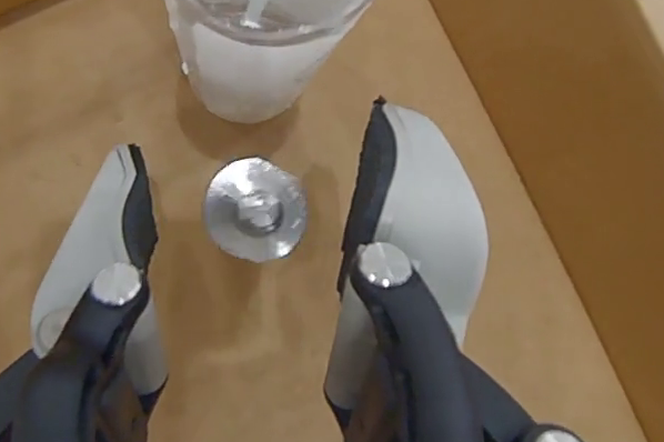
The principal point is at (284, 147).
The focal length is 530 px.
[request] Give the small notched silver disc's coordinates in the camera frame, in cm, with axes x right, y down, z forward.
[reply] -0.7, 2.0, 16.4
